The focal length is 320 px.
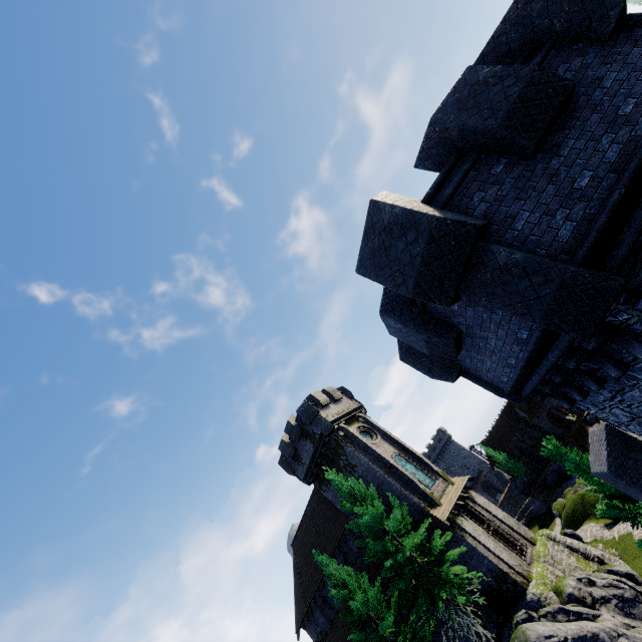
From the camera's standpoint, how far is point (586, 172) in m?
4.76

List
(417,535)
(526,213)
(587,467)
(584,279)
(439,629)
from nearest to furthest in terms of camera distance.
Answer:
1. (584,279)
2. (526,213)
3. (587,467)
4. (417,535)
5. (439,629)

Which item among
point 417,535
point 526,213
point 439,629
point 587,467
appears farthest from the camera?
point 439,629

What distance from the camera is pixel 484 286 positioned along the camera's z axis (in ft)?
16.2

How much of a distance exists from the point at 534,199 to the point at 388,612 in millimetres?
25469

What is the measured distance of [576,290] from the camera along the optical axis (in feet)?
13.9

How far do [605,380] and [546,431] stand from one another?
199 feet

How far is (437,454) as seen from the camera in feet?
247

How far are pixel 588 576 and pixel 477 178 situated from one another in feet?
85.4

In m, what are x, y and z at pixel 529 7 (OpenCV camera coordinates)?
(3.93, -5.92, 6.06)

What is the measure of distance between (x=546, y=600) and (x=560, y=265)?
81.7 feet

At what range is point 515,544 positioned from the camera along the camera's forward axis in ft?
76.9

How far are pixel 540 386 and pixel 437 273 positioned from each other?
14.3 feet

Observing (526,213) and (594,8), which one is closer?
(526,213)

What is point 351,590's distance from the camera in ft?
69.9

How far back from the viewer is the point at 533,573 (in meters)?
21.0

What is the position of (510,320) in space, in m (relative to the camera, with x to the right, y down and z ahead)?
(3.09, -0.01, 5.25)

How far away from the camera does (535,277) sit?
4457 millimetres

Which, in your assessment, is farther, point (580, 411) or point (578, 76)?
point (580, 411)

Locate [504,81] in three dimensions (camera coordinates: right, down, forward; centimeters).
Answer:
(307, -401, 538)

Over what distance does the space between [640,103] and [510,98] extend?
6.05 ft

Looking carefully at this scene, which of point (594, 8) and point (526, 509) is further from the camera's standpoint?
point (526, 509)

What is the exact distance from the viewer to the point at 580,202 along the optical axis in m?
4.61
